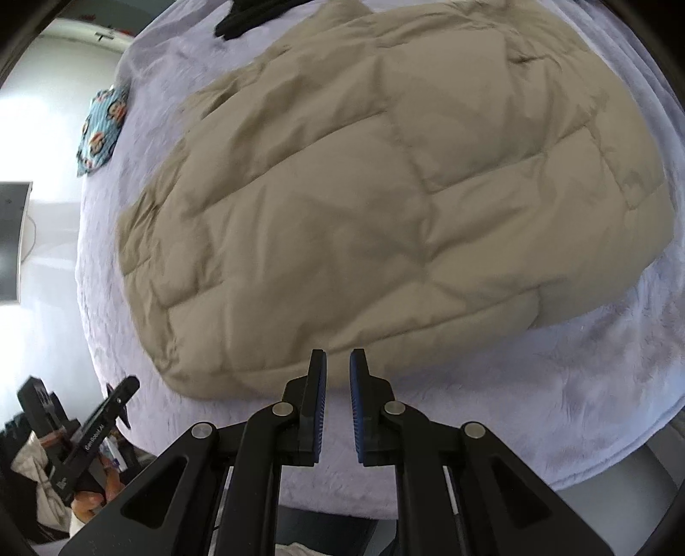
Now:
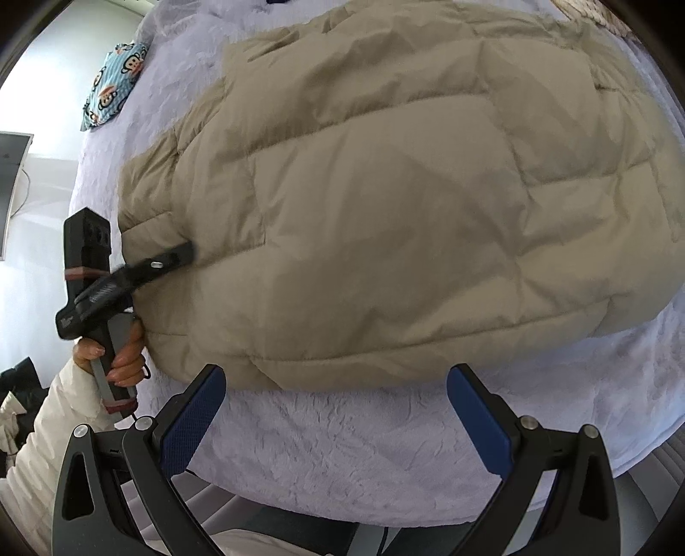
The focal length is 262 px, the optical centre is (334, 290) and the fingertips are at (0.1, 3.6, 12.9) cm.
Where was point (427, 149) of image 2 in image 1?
[327, 185]
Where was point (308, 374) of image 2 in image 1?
[272, 380]
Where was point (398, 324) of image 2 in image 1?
[325, 334]
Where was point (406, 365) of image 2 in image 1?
[339, 367]
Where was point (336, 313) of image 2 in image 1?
[278, 333]
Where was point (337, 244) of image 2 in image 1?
[268, 279]
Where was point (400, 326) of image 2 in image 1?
[327, 336]
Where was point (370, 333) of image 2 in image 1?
[306, 343]
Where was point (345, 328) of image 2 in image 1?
[287, 344]
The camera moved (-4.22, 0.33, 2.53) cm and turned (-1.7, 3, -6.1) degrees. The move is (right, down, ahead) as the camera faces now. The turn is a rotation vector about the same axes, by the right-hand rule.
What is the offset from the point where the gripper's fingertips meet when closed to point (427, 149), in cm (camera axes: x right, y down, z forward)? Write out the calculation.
Same point in image 1: (327, 185)
Lens distortion: too large to triangulate
Depth by eye ~ 9.1 cm
Right of the camera ~ 3.8 cm
Down from the camera ~ -5.8 cm
Offset = (right, down, depth) - fingertips = (3.8, -5.8, 9.1) - (0.1, 3.6, 12.9) = (3.7, -9.4, -3.8) cm
Between the fingers? no
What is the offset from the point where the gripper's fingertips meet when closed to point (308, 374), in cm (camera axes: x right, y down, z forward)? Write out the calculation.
Same point in image 1: (272, 380)
Lens distortion: too large to triangulate
Depth by eye ~ 14.0 cm
Right of the camera ~ -1.4 cm
Down from the camera ~ 4.7 cm
Offset = (right, down, depth) - fingertips = (-1.4, 4.7, 14.0) - (0.1, 3.6, 12.9) = (-1.5, 1.1, 1.1) cm
Between the fingers? maybe
